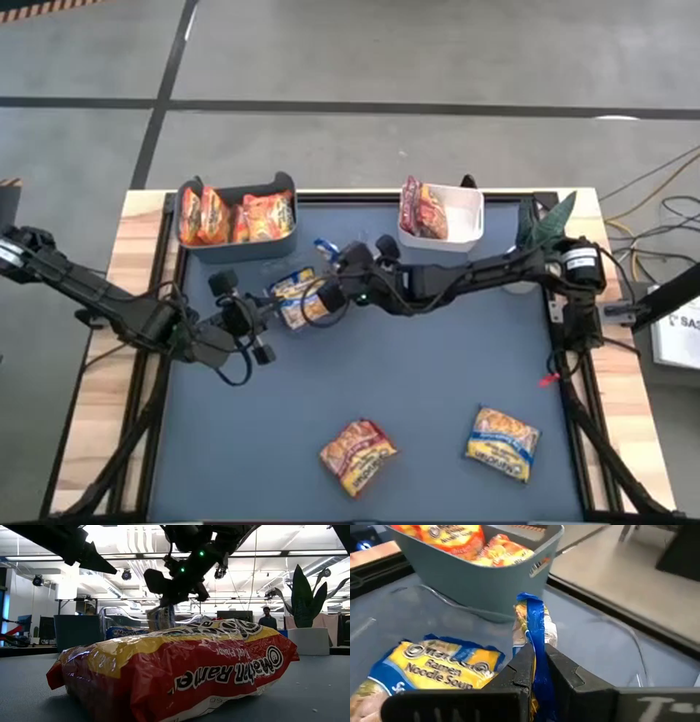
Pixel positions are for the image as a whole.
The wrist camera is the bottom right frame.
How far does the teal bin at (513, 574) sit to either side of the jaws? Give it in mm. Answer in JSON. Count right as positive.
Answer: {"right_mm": -24}
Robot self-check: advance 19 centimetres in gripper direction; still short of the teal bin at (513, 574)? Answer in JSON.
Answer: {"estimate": false}
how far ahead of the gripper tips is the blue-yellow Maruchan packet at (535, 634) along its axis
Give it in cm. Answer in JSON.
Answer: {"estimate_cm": 0.6}
